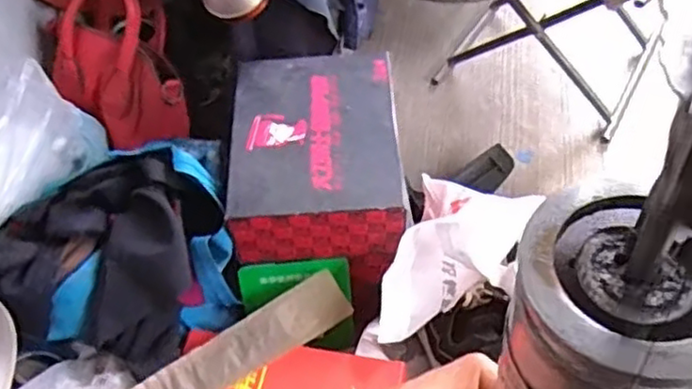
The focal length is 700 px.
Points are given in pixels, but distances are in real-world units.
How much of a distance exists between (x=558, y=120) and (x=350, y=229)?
434mm

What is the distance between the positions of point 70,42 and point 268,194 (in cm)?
39.6

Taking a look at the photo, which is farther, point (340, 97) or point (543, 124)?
point (543, 124)

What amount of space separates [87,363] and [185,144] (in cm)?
24.8

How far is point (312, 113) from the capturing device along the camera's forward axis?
71.1 cm

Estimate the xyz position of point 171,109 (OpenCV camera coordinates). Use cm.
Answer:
(-21.2, -10.4, 85.5)

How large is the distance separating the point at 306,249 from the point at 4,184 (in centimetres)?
30.2

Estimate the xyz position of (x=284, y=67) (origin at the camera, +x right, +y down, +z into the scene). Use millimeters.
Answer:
(-66, -137, 758)

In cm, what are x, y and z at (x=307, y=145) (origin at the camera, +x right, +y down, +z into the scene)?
(-3.7, -4.8, 68.5)

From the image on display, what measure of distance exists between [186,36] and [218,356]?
0.55 meters

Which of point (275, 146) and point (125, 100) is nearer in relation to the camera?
point (275, 146)

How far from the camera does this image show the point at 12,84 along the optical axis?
71.8 centimetres

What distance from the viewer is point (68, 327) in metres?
0.64

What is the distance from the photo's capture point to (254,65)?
0.76m

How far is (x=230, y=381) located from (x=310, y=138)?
9.56 inches

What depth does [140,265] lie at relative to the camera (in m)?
0.64

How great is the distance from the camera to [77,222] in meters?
0.67

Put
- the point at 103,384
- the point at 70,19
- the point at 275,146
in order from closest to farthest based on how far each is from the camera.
the point at 103,384, the point at 275,146, the point at 70,19

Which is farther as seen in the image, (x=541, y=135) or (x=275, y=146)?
(x=541, y=135)

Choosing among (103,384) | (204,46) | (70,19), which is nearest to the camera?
(103,384)

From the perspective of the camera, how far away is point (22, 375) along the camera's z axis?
61.6 cm

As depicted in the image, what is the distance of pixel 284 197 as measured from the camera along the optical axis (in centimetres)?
65.0

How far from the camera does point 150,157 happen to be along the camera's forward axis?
67.5 centimetres
